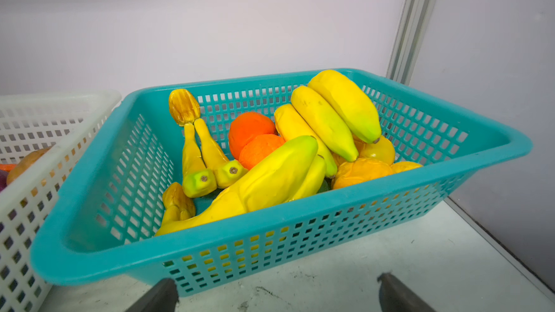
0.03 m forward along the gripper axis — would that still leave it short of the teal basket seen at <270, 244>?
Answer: yes
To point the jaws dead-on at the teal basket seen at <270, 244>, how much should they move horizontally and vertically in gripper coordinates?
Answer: 0.001 m left and 0.031 m down
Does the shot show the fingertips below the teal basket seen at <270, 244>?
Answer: yes
